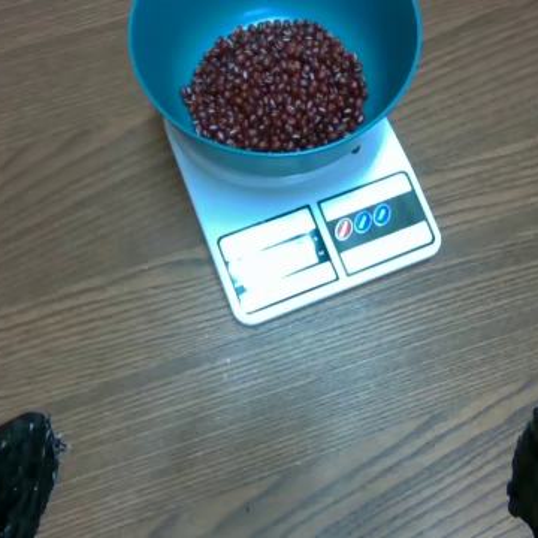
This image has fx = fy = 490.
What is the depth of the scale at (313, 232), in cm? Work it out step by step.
Physical size ~ 15.0 cm
Opposite edges: (202, 227), (402, 152)
Size in pixels = sqrt((402 - 202)**2 + (227 - 152)**2) = 214 px
Depth = focal length * physical size / size in pixels = 490 * 15.0 / 214 = 34.3 cm
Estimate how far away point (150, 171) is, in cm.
36.1
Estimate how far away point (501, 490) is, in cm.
30.8
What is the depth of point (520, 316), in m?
0.338
